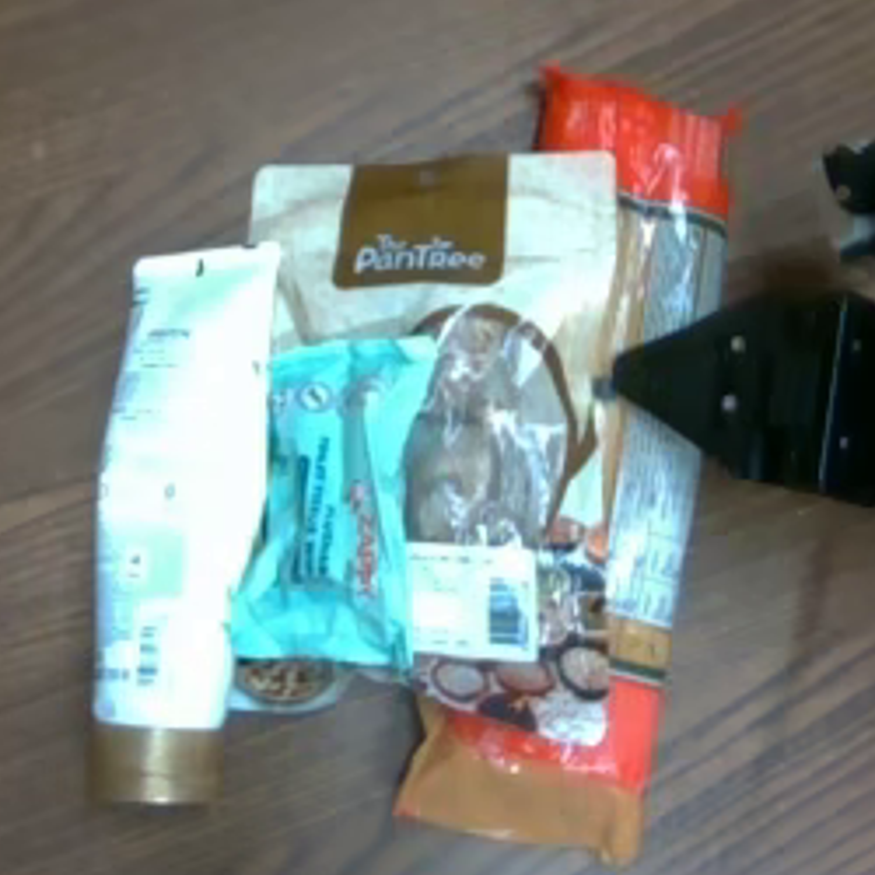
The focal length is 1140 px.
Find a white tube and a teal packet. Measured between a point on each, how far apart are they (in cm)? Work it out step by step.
White tube: at (183, 446), depth ≈ 44.9 cm
Teal packet: at (323, 607), depth ≈ 42.4 cm
Offset across the image ≈ 7.9 cm
Depth offset = 44.9 − 42.4 = 2.5 cm
Total distance = √(offset across the image² + depth offset²) = √(7.9² + 2.5²) = 8.3 cm
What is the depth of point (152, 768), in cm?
41.1
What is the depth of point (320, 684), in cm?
44.2
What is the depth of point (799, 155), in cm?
51.9
